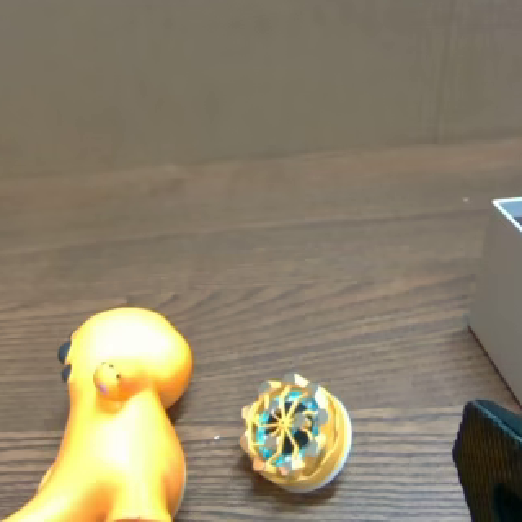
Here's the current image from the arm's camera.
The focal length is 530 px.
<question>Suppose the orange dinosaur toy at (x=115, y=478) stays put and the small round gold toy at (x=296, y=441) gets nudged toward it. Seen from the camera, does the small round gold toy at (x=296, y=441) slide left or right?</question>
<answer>left</answer>
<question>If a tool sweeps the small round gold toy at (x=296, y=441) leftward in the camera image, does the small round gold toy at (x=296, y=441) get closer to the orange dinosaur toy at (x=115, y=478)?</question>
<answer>yes</answer>
